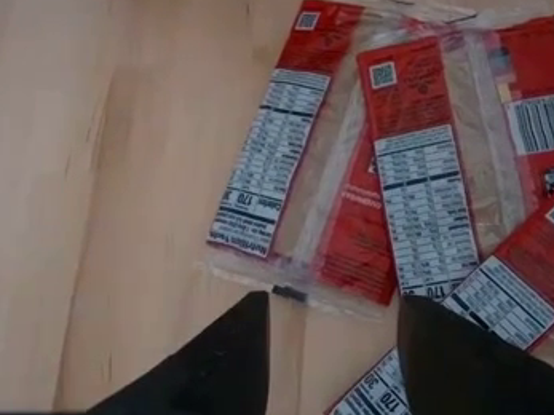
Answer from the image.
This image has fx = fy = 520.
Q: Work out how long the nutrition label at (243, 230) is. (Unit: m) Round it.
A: 0.11
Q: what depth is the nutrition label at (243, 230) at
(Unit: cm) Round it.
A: 27
